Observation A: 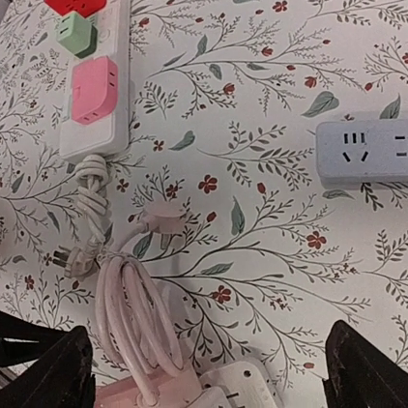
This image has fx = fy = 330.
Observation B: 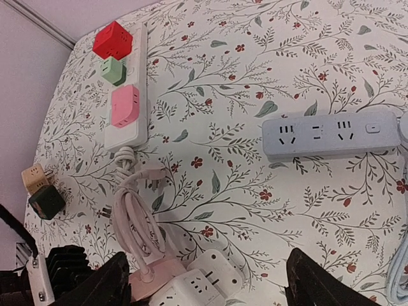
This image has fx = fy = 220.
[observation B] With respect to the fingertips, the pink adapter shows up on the left side of the frame.
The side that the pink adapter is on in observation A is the left.
